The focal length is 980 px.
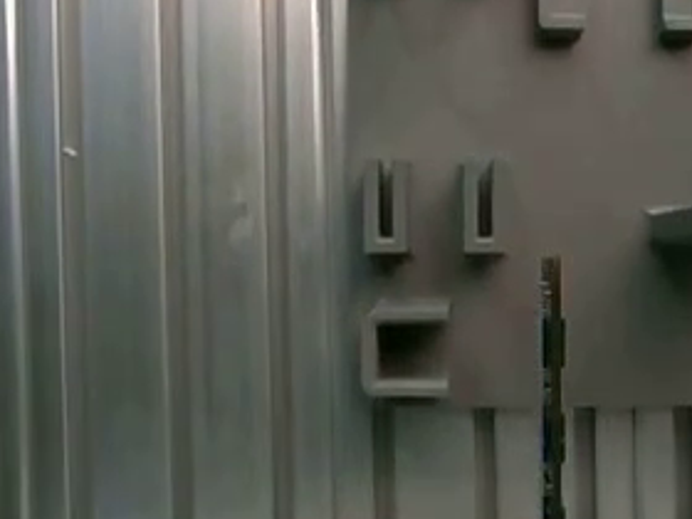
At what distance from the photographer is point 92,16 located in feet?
1.306

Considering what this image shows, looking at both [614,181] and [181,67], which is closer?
[614,181]

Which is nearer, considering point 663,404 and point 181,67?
point 663,404

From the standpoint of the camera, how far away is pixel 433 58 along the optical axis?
1.236 ft

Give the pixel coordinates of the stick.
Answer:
[549, 421]

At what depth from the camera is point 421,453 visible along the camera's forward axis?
38.1 centimetres

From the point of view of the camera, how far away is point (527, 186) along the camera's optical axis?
37.2cm

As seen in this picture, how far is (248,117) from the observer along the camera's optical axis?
39.0cm

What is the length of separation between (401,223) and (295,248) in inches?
2.02

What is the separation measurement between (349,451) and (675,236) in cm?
15.0

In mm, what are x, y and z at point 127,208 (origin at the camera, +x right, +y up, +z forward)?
(-83, 19, 395)

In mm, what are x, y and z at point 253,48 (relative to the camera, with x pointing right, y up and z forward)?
(-35, 82, 390)

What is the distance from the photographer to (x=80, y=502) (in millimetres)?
396

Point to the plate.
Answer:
[594,149]

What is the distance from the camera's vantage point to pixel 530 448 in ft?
1.241

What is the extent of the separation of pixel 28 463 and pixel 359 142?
0.179 metres

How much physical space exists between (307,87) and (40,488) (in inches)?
7.35

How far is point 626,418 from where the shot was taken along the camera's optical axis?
37.4cm
